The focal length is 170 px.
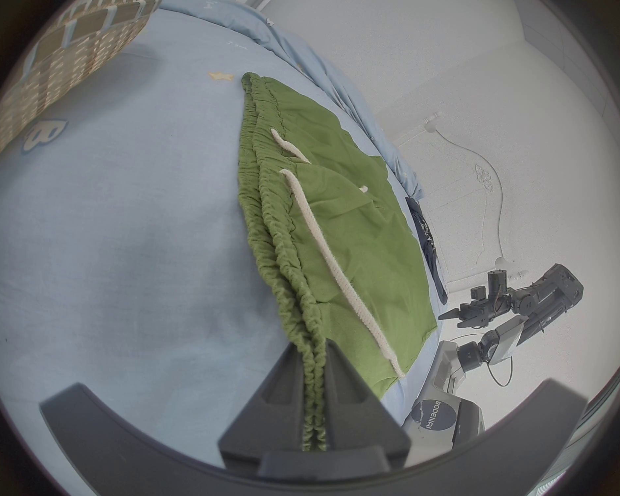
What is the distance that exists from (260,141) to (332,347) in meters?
0.159

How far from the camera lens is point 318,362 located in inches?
2.62

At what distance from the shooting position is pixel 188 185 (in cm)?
9.0

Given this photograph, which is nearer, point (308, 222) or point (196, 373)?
point (196, 373)

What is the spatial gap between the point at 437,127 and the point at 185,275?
6.046 feet

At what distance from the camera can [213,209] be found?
0.098 m

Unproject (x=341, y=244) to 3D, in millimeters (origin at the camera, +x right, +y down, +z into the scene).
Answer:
(31, -3, 169)

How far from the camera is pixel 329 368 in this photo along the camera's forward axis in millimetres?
62

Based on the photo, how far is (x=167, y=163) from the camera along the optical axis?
3.26 inches

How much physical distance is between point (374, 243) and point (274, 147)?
170 mm

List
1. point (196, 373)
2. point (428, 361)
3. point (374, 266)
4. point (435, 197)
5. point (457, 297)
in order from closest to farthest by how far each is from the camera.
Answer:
point (196, 373)
point (374, 266)
point (428, 361)
point (457, 297)
point (435, 197)

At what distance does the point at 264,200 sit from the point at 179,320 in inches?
3.27

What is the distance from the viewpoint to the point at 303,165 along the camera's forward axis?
0.131 m

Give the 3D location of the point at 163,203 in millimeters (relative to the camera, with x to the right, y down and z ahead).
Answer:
(-84, -26, 77)

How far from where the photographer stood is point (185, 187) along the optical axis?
0.290 feet

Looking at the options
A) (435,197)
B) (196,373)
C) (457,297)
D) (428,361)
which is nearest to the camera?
(196,373)

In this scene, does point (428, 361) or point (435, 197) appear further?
point (435, 197)

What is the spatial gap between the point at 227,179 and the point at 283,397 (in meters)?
0.130

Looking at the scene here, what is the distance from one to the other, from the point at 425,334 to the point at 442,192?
1.204 meters

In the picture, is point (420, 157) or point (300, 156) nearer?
point (300, 156)

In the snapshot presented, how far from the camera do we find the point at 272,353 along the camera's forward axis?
9.3cm

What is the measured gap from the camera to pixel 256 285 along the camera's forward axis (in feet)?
0.337

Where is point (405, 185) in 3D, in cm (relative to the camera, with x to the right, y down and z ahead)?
(51.0, -33.4, 80.7)
